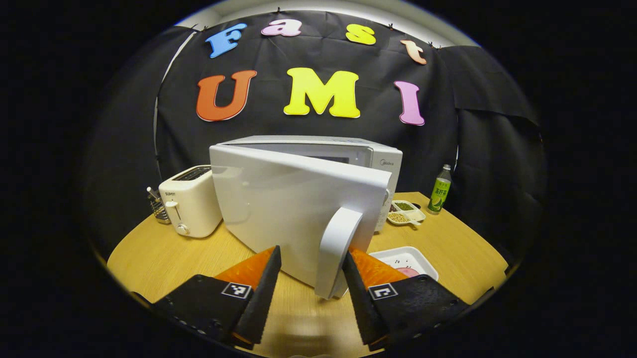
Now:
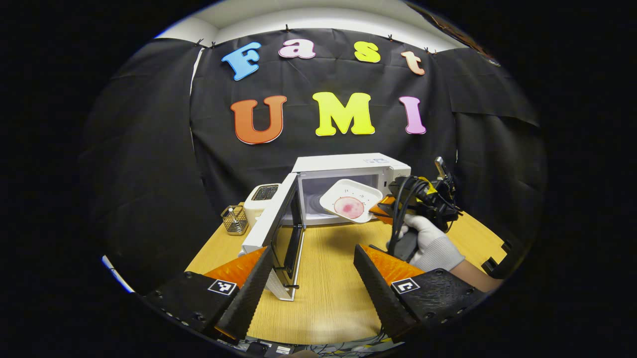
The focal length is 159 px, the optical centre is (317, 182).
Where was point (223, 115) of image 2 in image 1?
[189, 91]
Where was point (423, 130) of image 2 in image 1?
[421, 121]
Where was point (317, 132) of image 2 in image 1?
[286, 110]
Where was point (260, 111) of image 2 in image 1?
[226, 86]
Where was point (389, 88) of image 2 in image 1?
[383, 71]
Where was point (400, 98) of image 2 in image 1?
[395, 82]
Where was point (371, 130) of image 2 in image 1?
[355, 113]
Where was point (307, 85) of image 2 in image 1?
[283, 61]
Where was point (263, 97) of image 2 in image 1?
[232, 72]
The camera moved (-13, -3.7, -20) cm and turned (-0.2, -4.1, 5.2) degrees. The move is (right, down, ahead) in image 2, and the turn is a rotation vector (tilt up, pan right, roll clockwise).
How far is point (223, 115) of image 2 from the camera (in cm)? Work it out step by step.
Match in image 1: (189, 91)
Lens distortion: too large to triangulate
Depth ≈ 72.6 cm
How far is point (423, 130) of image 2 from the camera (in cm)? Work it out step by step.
Match in image 1: (421, 121)
Lens distortion: too large to triangulate
Depth ≈ 85.1 cm
